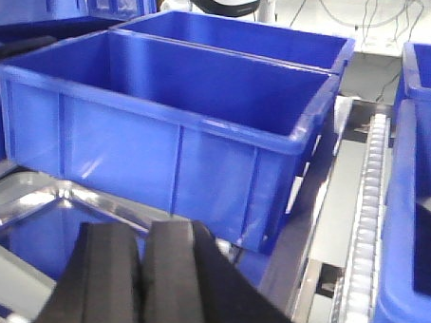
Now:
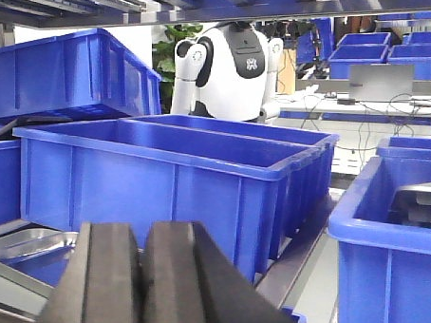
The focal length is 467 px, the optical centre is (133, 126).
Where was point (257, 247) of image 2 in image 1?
[269, 215]
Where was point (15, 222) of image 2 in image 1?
[1, 166]
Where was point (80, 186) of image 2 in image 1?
[70, 134]
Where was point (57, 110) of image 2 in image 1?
[38, 22]
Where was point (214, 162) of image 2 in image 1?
[226, 129]
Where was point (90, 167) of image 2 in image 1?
[81, 116]
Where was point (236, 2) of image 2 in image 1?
out of view
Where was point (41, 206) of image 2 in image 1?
[28, 149]
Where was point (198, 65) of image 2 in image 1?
out of view
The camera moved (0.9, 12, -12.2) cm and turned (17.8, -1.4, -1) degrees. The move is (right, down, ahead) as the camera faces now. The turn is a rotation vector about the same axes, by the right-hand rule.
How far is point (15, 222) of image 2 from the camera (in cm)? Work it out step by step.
In image 1: (1, 166)
Lens distortion: small
Without the rotation = (1, 166) rotated by (-17.8, 1.4, 1) degrees = (1, 318)
Parallax in y = 318 - 222 = 96 px
Pixels from centre = 318 - 126 = 192 px
Depth = (focal length × move down - pixels from centre × move ahead) / parallax = (467 × 12 - 192 × (-12.2)) / 96 = (5604 - (-2342.4)) / 96 = 7946.4 / 96 = 82.8 cm
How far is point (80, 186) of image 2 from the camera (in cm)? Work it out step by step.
In image 1: (70, 134)
Lens distortion: small
Without the rotation = (70, 134) rotated by (-17.8, 1.4, 1) degrees = (77, 283)
Parallax in y = 283 - 186 = 97 px
Pixels from centre = 283 - 126 = 157 px
Depth = (focal length × move down - pixels from centre × move ahead) / parallax = (467 × 12 - 157 × (-12.2)) / 97 = (5604 - (-1915.4)) / 97 = 7519.4 / 97 = 77.5 cm
